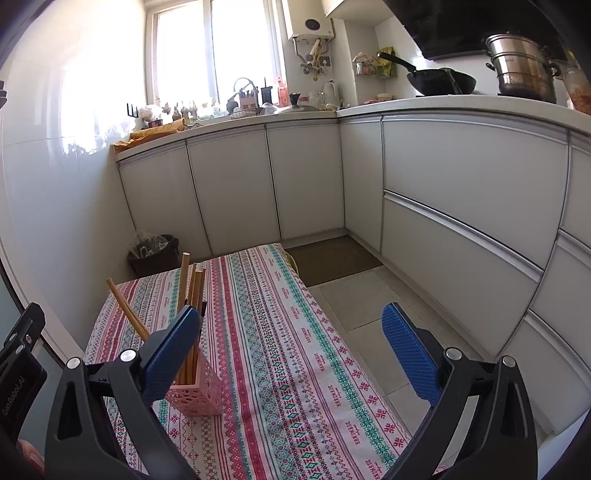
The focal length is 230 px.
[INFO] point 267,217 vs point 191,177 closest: point 191,177
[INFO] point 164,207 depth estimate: 40.7 inches
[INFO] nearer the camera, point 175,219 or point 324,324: point 324,324
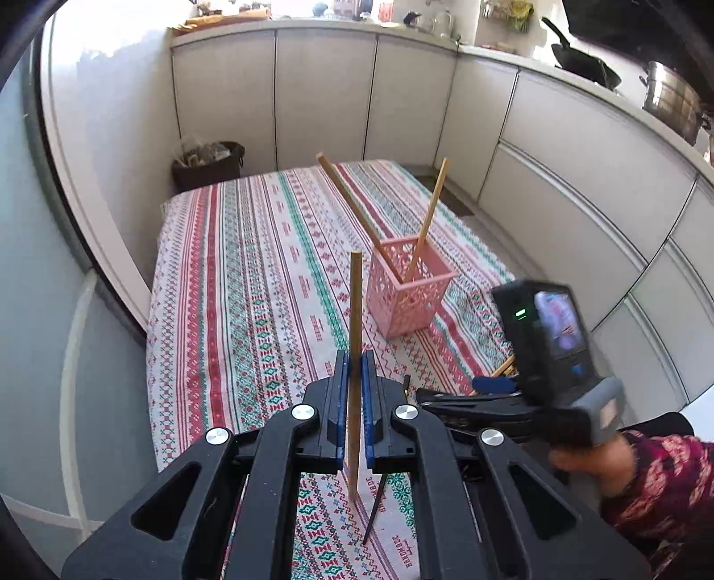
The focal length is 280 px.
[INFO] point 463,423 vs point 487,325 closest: point 463,423
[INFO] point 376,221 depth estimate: 20.0 inches
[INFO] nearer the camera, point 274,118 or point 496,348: point 496,348
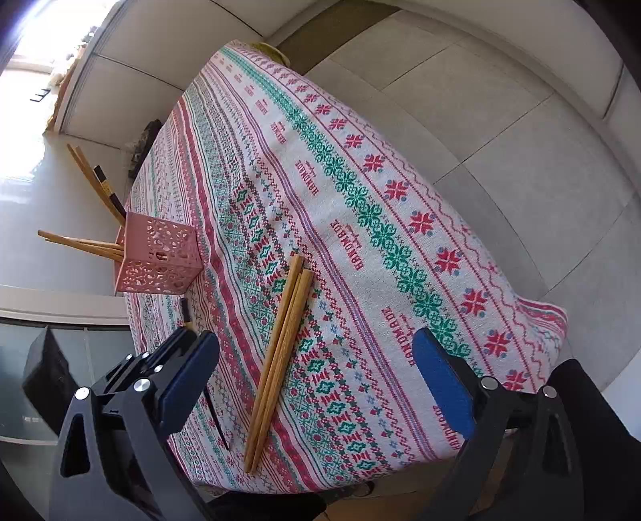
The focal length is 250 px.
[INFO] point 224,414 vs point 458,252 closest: point 458,252
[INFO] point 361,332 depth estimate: 6.1 inches
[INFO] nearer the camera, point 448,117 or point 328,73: point 448,117
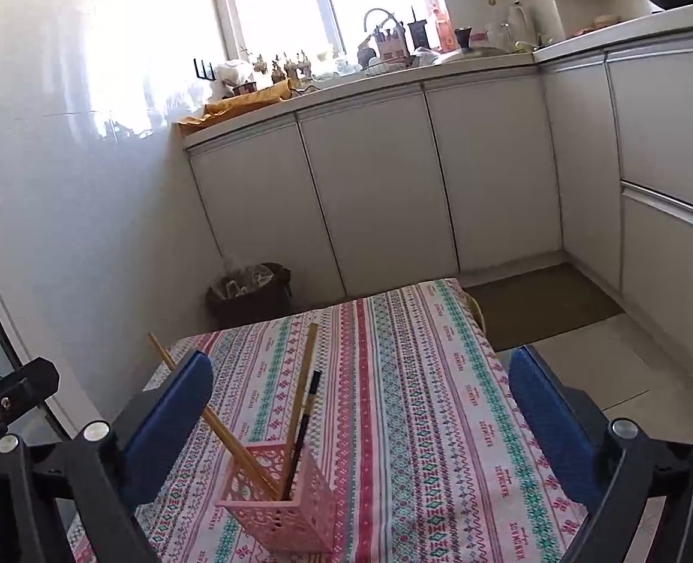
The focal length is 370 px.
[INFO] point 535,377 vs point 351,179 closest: point 535,377
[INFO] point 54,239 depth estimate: 21.5 inches
